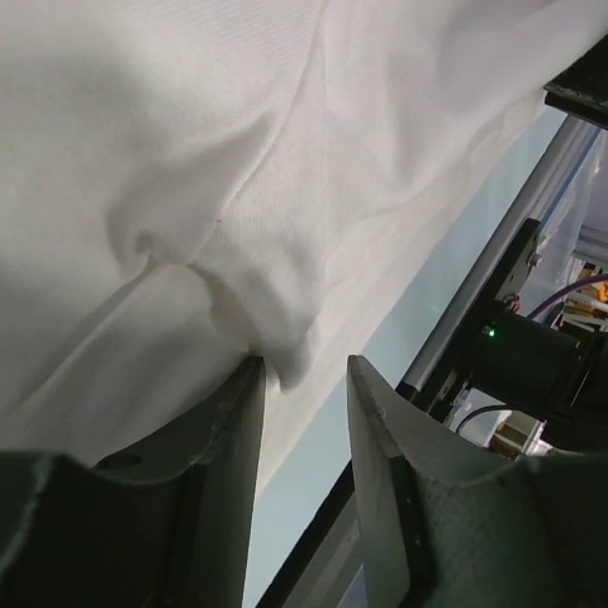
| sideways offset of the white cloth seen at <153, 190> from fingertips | Left by 2.5 centimeters |
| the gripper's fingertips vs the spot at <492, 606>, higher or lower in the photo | Higher |
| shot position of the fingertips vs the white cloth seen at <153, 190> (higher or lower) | Lower |
